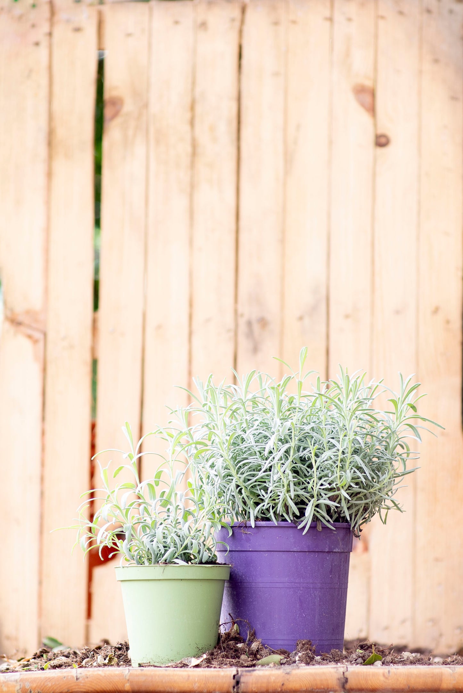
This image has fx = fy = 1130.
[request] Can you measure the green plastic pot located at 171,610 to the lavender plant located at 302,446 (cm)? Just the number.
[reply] 26.0
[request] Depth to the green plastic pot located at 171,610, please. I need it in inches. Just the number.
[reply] 53.2
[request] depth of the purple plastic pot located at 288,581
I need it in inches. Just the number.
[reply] 54.6
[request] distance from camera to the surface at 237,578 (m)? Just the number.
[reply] 1.422
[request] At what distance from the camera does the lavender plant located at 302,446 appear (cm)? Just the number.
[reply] 142.2
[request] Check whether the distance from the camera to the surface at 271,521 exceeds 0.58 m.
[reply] yes
